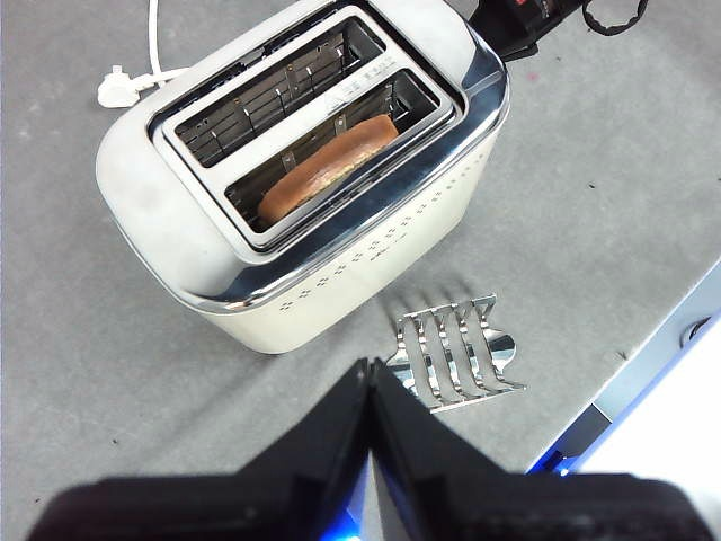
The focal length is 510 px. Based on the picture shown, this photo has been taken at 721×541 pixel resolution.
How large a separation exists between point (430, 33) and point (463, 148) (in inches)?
3.18

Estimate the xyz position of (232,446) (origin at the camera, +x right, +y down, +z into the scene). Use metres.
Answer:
(-0.113, 0.145, 0.424)

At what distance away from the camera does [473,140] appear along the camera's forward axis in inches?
12.17

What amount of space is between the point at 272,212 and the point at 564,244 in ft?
0.989

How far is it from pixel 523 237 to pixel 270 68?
0.903 feet

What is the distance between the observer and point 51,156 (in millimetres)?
509

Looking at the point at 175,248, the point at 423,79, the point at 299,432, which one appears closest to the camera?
the point at 299,432

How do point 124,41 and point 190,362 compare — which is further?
point 124,41

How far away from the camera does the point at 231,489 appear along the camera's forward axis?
0.055 m

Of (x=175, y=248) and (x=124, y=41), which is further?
(x=124, y=41)

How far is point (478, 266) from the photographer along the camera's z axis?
1.546ft

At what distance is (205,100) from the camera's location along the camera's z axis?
12.40 inches

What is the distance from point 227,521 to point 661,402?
482 mm

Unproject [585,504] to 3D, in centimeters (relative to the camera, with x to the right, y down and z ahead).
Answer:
(2.2, 2.4, 5.3)

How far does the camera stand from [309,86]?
362 millimetres

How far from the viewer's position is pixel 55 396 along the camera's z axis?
43.8 centimetres

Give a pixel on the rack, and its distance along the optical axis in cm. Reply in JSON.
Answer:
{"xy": [456, 348], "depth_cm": 44.6}

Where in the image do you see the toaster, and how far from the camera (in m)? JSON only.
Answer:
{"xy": [338, 259], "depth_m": 0.298}

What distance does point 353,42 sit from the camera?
348mm
